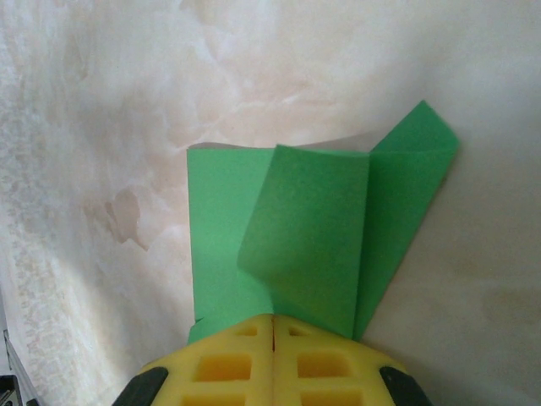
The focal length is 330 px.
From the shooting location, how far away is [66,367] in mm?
293

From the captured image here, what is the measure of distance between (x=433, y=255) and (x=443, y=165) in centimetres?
1.7

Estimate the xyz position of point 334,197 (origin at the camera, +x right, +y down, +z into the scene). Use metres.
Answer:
(0.014, -0.002, 0.072)

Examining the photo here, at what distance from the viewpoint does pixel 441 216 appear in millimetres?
61

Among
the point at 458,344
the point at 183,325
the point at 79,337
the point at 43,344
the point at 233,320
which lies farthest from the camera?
the point at 43,344

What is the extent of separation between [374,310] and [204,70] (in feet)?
0.271

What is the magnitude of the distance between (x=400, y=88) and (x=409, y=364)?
5.6 centimetres

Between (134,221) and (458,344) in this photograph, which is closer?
(458,344)

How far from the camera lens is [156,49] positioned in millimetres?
118

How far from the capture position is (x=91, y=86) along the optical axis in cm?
16.4

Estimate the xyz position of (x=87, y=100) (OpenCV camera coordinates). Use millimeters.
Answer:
(-95, -55, 170)

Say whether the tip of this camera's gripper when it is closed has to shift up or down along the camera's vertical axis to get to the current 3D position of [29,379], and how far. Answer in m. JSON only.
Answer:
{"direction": "down", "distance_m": 0.207}

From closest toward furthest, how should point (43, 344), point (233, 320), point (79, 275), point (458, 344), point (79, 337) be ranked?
point (458, 344)
point (233, 320)
point (79, 275)
point (79, 337)
point (43, 344)

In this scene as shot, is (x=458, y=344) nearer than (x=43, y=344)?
Yes

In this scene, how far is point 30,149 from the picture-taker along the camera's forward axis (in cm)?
26.9

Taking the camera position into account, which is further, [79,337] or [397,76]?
[79,337]

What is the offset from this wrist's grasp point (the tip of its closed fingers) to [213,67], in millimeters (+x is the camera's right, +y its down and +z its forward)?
(-18, -77, 5)

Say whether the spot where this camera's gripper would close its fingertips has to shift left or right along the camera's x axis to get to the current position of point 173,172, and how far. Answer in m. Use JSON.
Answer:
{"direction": "left", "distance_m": 0.036}

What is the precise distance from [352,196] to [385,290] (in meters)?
0.021

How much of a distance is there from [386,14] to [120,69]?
11.8cm

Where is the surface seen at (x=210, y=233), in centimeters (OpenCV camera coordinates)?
(-2.0, 0.9, 10.9)

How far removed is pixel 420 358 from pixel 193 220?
0.258 ft

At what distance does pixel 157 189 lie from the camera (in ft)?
0.433

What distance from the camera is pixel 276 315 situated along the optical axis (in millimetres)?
89

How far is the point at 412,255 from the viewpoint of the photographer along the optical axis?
65 millimetres

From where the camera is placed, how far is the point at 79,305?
0.771 feet

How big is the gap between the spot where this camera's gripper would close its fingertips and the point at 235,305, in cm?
1.7
